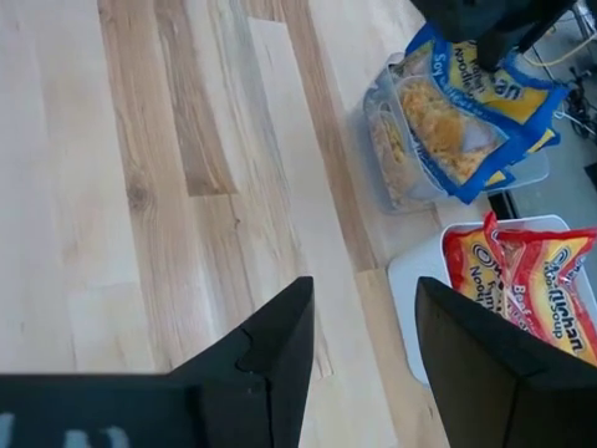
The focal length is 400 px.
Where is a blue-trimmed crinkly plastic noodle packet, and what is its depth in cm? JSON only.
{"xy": [476, 111], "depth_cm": 31.6}
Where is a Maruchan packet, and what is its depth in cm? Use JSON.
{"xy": [542, 254], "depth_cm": 35.5}
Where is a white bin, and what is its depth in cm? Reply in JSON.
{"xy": [421, 263], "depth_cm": 34.3}
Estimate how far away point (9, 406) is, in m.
0.04
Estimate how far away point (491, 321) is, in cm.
7.7
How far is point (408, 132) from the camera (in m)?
0.34
